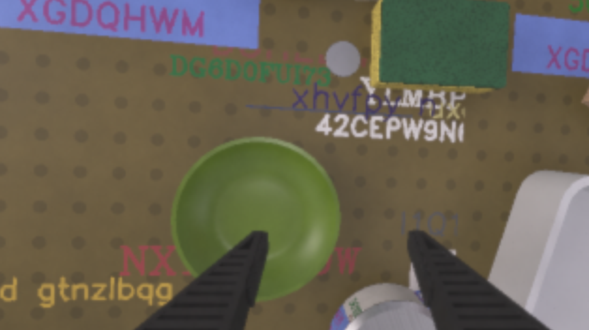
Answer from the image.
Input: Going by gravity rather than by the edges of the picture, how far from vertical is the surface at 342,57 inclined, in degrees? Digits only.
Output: 90
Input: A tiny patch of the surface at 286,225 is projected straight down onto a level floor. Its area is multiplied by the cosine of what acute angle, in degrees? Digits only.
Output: 0
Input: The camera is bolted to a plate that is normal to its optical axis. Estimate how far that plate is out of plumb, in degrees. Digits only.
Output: 85
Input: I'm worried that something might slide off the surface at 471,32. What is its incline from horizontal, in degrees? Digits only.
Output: 0
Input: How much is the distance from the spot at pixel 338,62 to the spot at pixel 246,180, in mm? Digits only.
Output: 108
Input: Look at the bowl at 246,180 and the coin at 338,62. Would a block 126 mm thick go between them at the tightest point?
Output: No
